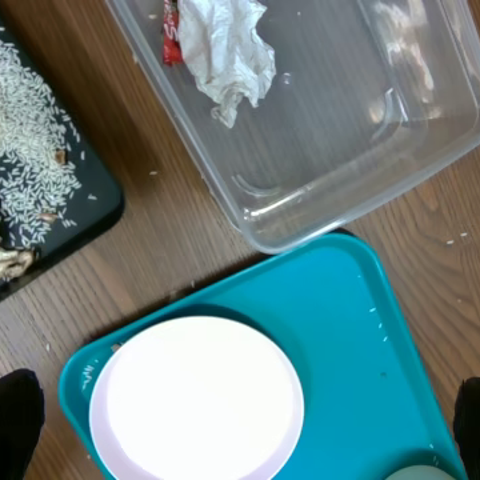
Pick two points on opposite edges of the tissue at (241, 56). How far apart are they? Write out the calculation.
Real span ≈ 6.2 cm
Endpoints: (189, 66), (274, 51)
Span in pixels = √((274 - 189)² + (66 - 51)²) = 86 px
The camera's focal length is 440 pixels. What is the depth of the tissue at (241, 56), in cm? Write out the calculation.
Distance from the camera = focal length · real span / span in pixels = 440 · 6.2 / 86 = 31.7 cm
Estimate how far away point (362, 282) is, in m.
0.39
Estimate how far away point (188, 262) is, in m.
0.37
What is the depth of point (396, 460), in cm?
43.7
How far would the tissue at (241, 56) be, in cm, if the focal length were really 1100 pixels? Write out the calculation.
Distance from the camera = focal length · real span / span in pixels = 1100 · 6.2 / 86 = 79.3 cm
